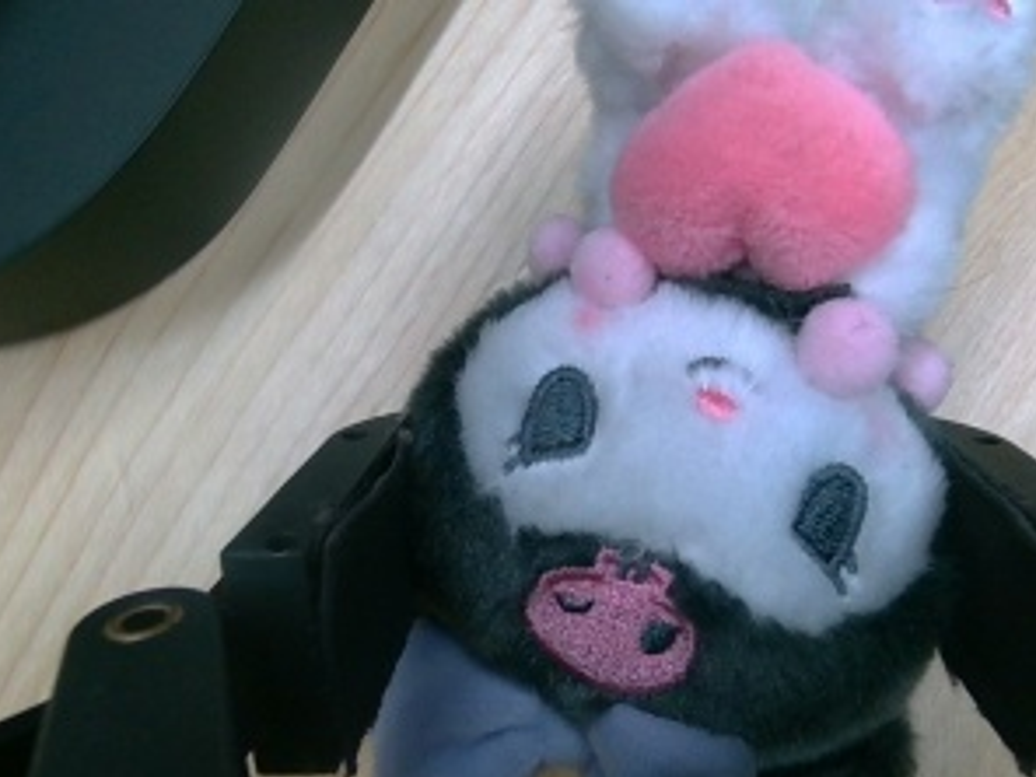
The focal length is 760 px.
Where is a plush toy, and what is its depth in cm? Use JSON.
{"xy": [677, 477], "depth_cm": 6.8}
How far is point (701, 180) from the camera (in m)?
0.07
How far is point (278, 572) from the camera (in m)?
0.06
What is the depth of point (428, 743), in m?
0.08
